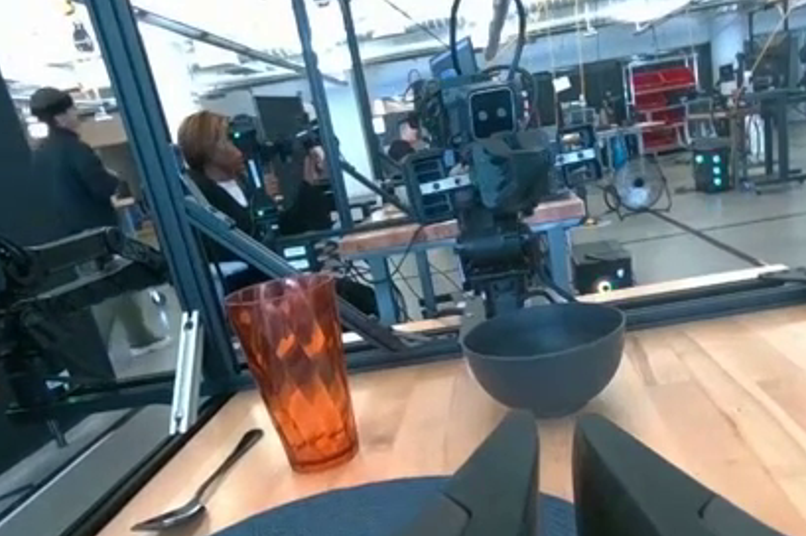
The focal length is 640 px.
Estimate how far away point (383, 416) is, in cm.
63.8
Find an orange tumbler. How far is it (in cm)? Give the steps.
Location: (284, 312)
Edge pixels: (277, 281), (313, 469)
Span in pixels = sqrt((313 - 277)^2 + (469 - 281)^2) = 191 px
Actual span: about 16.6 cm
Depth = focal length * actual span / span in pixels = 640 * 16.6 / 191 = 55.6 cm
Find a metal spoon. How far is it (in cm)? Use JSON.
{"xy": [174, 519], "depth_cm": 49.7}
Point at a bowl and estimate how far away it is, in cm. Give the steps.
Location: (542, 383)
Edge pixels: (468, 360), (619, 360)
Span in pixels = 619 - 468 = 151 px
Actual span: about 13.1 cm
Depth = focal length * actual span / span in pixels = 640 * 13.1 / 151 = 55.5 cm
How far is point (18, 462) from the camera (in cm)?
236.3
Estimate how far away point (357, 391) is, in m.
0.71
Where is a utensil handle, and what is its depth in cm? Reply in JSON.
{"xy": [253, 434], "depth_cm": 63.7}
